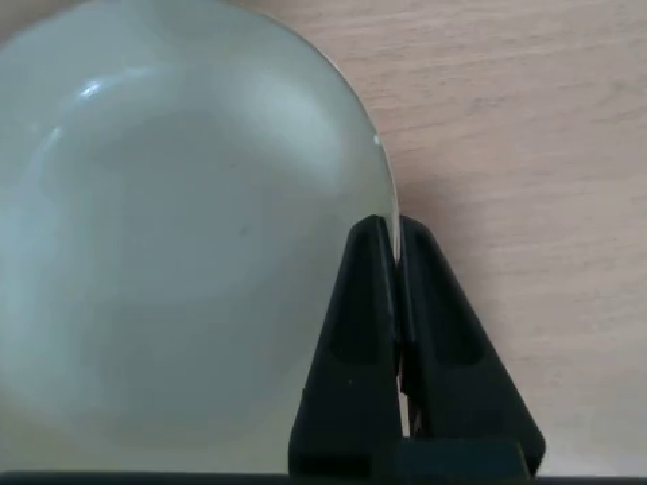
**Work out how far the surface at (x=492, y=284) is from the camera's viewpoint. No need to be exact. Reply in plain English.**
Estimated at 15cm.

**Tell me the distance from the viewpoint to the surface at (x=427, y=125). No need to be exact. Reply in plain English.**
Maybe 15cm.

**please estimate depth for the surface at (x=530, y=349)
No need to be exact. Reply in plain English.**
That's 14cm.

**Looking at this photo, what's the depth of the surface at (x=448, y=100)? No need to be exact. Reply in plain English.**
15cm or so.

